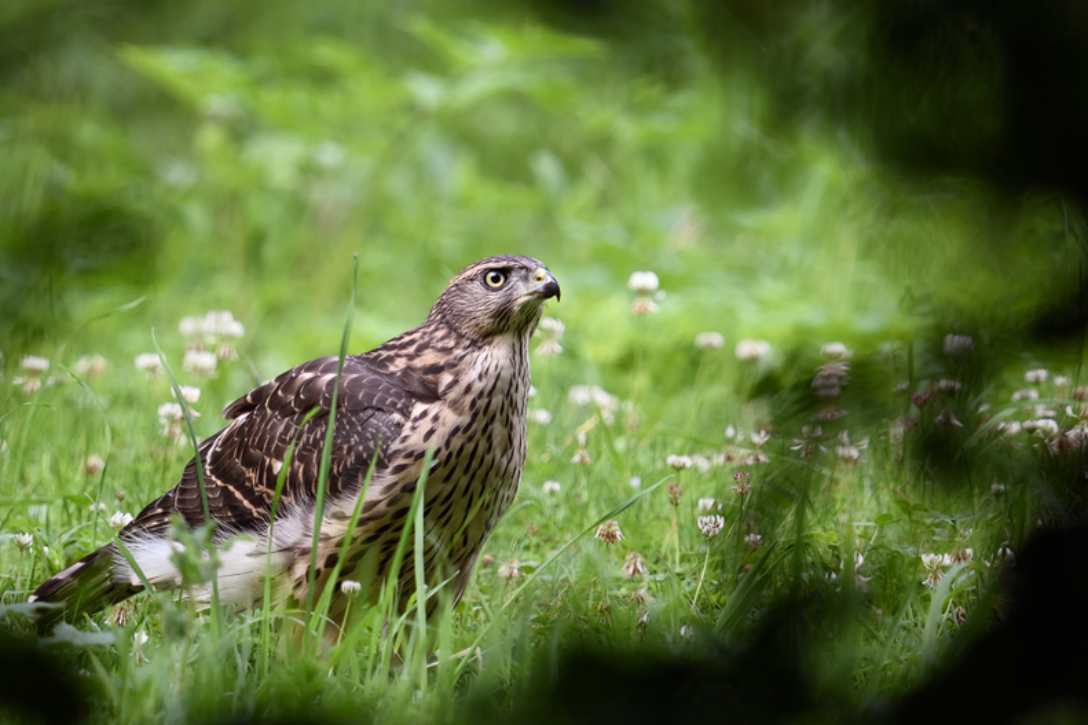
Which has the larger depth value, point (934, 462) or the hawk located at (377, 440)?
It would be the hawk located at (377, 440).

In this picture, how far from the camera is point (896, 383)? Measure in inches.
Roughly 32.4 inches from the viewpoint.

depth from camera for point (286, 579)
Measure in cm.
The camera is 143.3 centimetres from point (286, 579).

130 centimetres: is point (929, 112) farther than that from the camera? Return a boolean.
false

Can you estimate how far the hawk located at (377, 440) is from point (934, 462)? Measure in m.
Around 0.654 metres.

